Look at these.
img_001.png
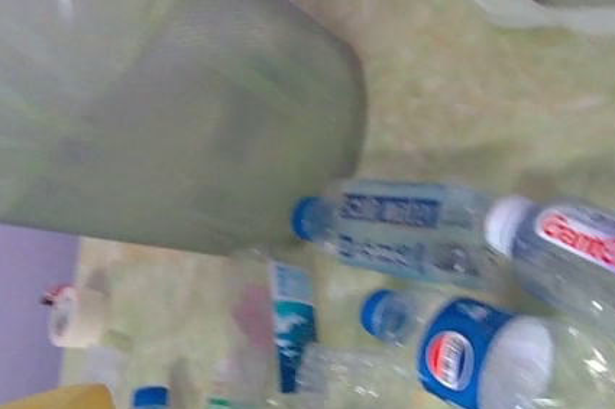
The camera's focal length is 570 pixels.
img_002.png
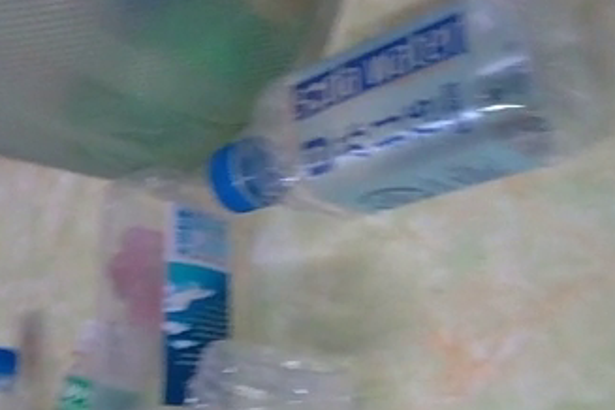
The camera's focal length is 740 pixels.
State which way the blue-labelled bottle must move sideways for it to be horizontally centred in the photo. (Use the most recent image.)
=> left
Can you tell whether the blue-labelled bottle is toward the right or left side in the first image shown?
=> right
